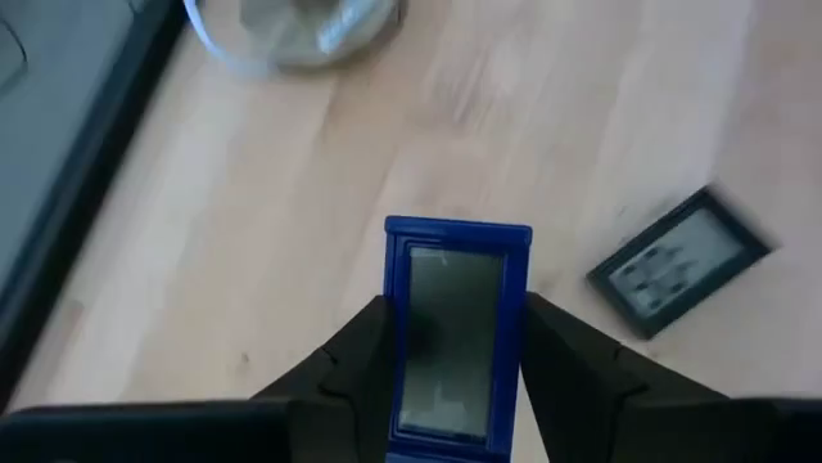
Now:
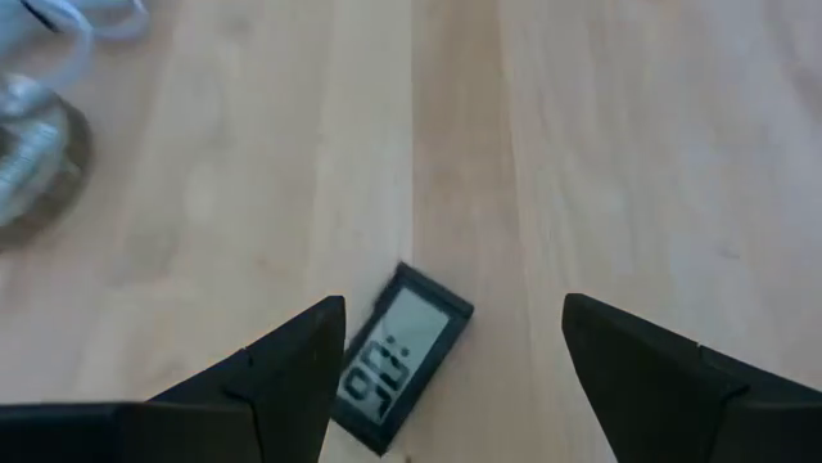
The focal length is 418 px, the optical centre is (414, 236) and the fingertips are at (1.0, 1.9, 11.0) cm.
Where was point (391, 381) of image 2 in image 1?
[667, 285]
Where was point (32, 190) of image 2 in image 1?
[372, 27]
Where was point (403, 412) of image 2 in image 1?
[675, 313]
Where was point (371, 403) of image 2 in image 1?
[641, 296]
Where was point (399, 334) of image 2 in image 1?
[686, 247]
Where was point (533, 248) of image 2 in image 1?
out of view
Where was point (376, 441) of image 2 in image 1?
[638, 329]
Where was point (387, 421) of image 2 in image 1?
[655, 316]
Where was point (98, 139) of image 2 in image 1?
out of view
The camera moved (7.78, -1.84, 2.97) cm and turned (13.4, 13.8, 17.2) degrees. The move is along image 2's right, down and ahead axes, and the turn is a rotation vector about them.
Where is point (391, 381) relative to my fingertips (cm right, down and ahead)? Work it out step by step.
Match in image 1: (667, 285)
Lens distortion: small
With the camera's turn undone = (667, 285) rotated by (-13.4, -13.8, -17.2) degrees = (568, 318)
Parallax in x = 568 - 391 = 177 px
Pixels from centre = 568 - 414 = 154 px
Depth = (focal length * move right - pixels from centre * move ahead) / parallax = (418 * 7.78 - 154 * 2.97) / 177 = (3252.04 - 457.38) / 177 = 2794.66 / 177 = 15.8 cm
Right of the camera = (x - centre x) * depth / focal length = (391 - 414) * 15.8 / 418 = -0.9 cm
Down from the camera = (y - centre y) * depth / focal length = (381 - 236) * 15.8 / 418 = 5.5 cm
From the fingertips = (right, down, depth) - fingertips = (-0.9, 5.5, 15.8) - (1.0, 1.9, 11.0) = (-1.9, 3.6, 4.8) cm
If I closed now, would that point be between the fingertips? no
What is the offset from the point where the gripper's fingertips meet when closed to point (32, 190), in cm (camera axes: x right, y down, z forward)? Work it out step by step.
Match in image 1: (372, 27)
Lens distortion: small
With the camera's turn undone = (372, 27) rotated by (-13.4, -13.8, -17.2) degrees = (228, 163)
Parallax in x = 228 - 32 = 196 px
Pixels from centre = 228 - 414 = -186 px
Depth = (focal length * move right - pixels from centre * move ahead) / parallax = (418 * 7.78 - (-186) * 2.97) / 196 = (3252.04 - (-552.42)) / 196 = 3804.46 / 196 = 19.4 cm
Right of the camera ≈ -18.0 cm
Down from the camera ≈ -2.1 cm
From the fingertips = (right, down, depth) - fingertips = (-18.0, -2.1, 19.4) - (1.0, 1.9, 11.0) = (-19.0, -4.0, 8.4) cm
If I closed now, would that point be between the fingertips? no
